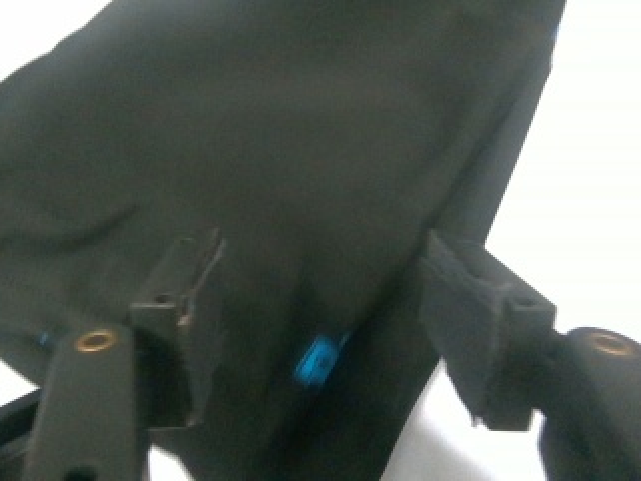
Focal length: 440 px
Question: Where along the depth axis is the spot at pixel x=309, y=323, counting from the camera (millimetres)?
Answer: 133

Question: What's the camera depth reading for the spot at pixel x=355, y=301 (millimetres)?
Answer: 138

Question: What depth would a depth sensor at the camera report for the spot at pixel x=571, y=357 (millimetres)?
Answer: 68

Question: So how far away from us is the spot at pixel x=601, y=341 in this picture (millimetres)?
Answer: 69

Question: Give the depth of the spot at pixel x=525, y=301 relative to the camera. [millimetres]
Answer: 73

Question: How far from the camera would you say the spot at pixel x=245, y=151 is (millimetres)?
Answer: 172

